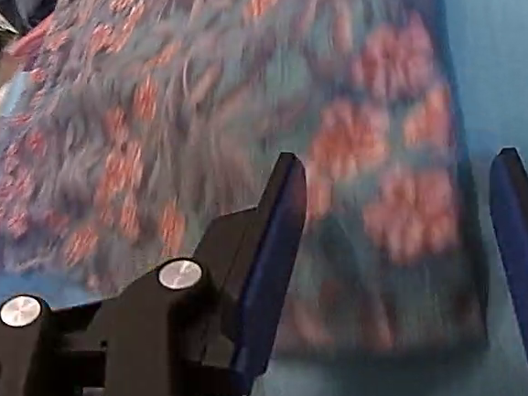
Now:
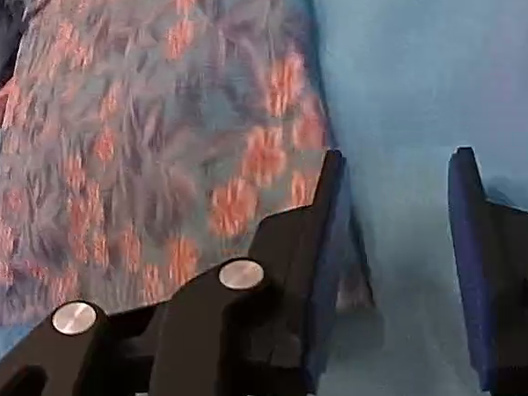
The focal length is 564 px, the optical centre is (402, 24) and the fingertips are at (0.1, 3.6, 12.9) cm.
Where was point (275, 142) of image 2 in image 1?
[372, 127]
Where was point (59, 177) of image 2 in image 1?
[100, 129]
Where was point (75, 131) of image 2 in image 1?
[108, 80]
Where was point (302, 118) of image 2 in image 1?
[424, 108]
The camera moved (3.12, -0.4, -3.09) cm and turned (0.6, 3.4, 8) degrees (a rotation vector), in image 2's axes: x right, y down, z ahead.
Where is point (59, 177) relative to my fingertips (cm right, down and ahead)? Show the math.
In image 1: (100, 129)
Lens distortion: too large to triangulate
Depth by eye ≈ 24.3 cm
Right of the camera ≈ -17.7 cm
Down from the camera ≈ 7.9 cm
From the fingertips = (right, down, depth) − fingertips = (-17.7, 7.9, 24.3) − (0.1, 3.6, 12.9) = (-17.8, 4.3, 11.4) cm
Would closing now pinch that exact spot? no
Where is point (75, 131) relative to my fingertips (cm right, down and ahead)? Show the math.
In image 1: (108, 80)
Lens distortion: too large to triangulate
Depth by eye ≈ 25.1 cm
Right of the camera ≈ -16.8 cm
Down from the camera ≈ 5.5 cm
From the fingertips = (right, down, depth) − fingertips = (-16.8, 5.5, 25.1) − (0.1, 3.6, 12.9) = (-16.9, 1.9, 12.2) cm
Would closing now pinch that exact spot? no
